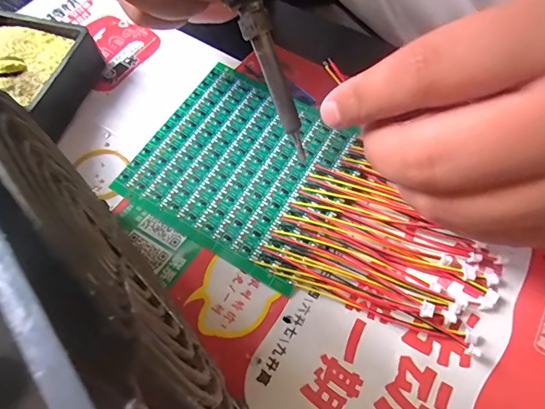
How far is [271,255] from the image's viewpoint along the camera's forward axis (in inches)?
6.95

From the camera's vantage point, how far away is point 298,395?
5.83 inches

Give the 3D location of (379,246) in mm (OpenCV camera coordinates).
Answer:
(48, 19, 181)

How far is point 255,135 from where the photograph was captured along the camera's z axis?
0.204 m

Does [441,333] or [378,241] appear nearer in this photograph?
[441,333]

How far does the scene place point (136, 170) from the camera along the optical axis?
19.2 cm

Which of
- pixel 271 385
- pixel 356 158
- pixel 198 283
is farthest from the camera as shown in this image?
pixel 356 158

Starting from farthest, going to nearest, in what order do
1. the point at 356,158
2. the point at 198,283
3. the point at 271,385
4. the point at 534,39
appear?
the point at 356,158, the point at 198,283, the point at 271,385, the point at 534,39

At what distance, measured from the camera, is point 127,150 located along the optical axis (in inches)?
8.31

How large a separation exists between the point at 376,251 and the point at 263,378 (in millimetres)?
74

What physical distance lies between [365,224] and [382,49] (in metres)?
0.199

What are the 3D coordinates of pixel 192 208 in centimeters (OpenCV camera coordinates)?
(-3.8, 0.2, 18.5)

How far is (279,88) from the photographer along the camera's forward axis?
17.0 centimetres

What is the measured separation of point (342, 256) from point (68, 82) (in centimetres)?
16.8

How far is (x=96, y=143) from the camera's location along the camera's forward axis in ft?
0.683

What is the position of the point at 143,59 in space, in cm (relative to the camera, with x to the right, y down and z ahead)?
(-8.0, -9.0, 24.1)

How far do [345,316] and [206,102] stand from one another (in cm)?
12.9

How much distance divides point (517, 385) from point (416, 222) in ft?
0.239

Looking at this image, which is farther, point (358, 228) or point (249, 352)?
point (358, 228)

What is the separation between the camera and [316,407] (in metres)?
0.146

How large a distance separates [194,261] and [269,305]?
39 mm

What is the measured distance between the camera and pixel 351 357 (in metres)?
0.157

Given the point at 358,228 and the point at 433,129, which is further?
the point at 358,228
